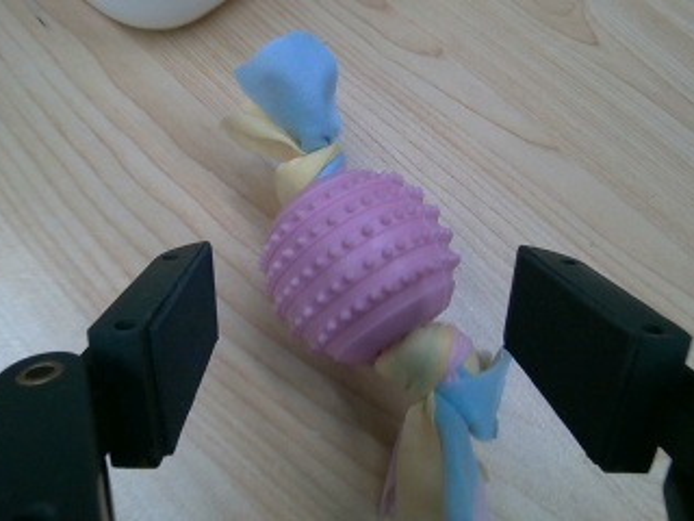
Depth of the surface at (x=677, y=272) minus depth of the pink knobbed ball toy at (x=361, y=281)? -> ~7.7 cm
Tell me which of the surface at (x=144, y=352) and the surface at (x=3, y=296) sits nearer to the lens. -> The surface at (x=144, y=352)
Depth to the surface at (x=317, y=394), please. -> ~15.9 cm
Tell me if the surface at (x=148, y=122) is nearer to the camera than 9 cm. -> Nope
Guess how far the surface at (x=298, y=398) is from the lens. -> ~15.8 cm
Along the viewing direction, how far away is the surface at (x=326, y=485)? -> ~15.2 cm
